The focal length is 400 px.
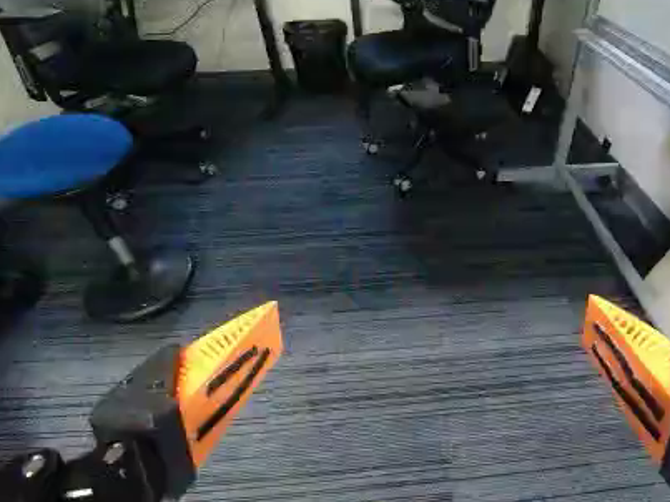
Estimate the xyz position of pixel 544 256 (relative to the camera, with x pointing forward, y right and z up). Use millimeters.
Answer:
(1296, 741, -26)

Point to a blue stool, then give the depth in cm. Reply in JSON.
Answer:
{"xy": [55, 155], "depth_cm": 110.3}

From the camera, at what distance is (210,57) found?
283.7 cm

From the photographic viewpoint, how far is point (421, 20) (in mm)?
1630

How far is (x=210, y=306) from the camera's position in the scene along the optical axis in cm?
140.6

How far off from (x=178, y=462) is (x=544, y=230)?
151.6cm

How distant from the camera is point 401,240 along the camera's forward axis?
1.48 metres

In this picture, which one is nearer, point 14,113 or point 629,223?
point 629,223

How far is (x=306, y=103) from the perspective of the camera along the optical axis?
2493 mm

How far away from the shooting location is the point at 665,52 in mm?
783

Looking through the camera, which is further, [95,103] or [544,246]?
[95,103]

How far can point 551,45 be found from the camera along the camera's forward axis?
2138mm

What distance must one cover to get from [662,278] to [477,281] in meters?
0.57

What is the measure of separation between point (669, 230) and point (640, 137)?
0.40 meters

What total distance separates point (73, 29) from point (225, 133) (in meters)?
0.73

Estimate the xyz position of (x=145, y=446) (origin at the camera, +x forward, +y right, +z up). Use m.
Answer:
(0.125, -0.049, -0.052)

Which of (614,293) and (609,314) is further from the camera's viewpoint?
(614,293)

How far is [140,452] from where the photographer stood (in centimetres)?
12.3
